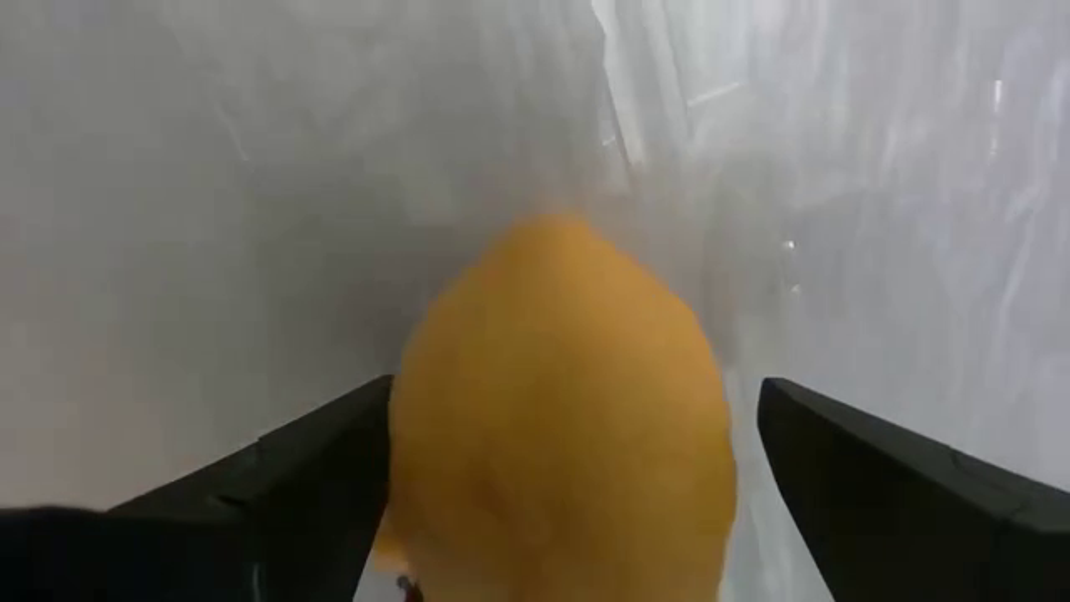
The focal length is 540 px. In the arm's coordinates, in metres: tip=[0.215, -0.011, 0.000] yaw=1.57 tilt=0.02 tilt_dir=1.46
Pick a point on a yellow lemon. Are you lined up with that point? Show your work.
Yellow lemon: pixel (560, 420)
Spot straight below the gripper: (588, 396)
Error right in the picture: about -0.008 m
Error up in the picture: about 0.011 m, after correcting for the viewing angle (in raw pixels, the point is below the landing spot)
Picture right, in the arm's axes = (cos(yaw), sin(yaw)) = (cos(1.57), sin(1.57)) = (0.001, 1.000)
Picture up, in the arm's axes = (-sin(yaw), cos(yaw)) = (-1.000, 0.001)
Move = error right * picture right + error up * picture up = -0.008 * (0.001, 1.000) + 0.011 * (-1.000, 0.001) = (-0.011, -0.008) m
Target = tip + move = (0.215, -0.011) + (-0.011, -0.008) = (0.204, -0.019) m
Distance to move = sqrt((-0.011)^2 + (-0.008)^2) = 0.014 m
Lined up (within 0.02 m)? 0.014 < 0.02, so yes
